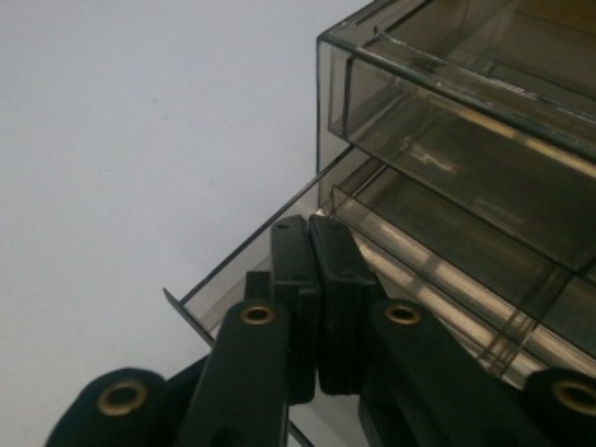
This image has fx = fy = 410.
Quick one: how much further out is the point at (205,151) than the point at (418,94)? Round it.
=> It's 13 centimeters farther away.
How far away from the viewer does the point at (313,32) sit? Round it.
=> The point at (313,32) sits about 29 centimeters away.
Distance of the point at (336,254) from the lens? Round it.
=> Around 9 centimeters.
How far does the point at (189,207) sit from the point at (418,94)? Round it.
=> I get 14 centimeters.
